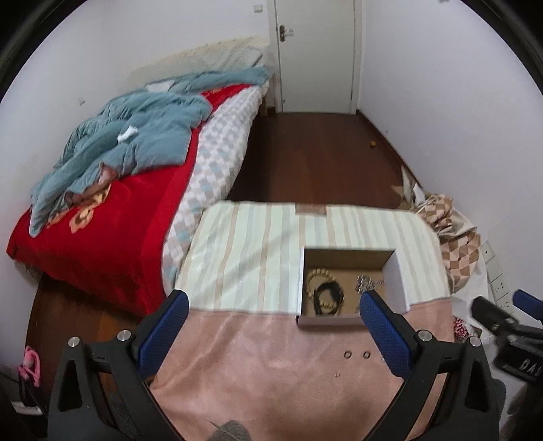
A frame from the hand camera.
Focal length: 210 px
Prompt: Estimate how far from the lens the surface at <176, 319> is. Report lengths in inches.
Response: 3.6

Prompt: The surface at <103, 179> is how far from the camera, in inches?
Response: 21.9

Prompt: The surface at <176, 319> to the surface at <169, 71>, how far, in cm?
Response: 251.4

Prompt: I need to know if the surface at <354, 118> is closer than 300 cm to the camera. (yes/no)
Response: yes

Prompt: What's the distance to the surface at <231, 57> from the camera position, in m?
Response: 1.479

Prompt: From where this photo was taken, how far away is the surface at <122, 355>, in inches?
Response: 2.0

